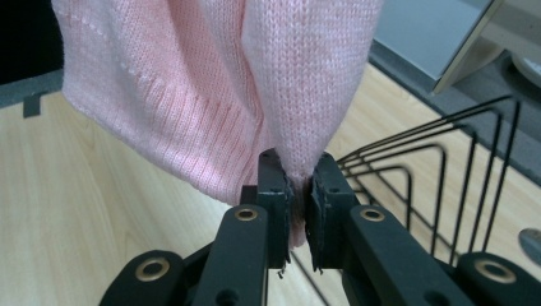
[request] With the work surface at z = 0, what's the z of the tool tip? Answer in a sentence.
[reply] The fingertips are 21.0 cm off the work surface.
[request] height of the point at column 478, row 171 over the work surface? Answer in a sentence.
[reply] Measured up from the work surface, the point at column 478, row 171 is at 0.0 cm.
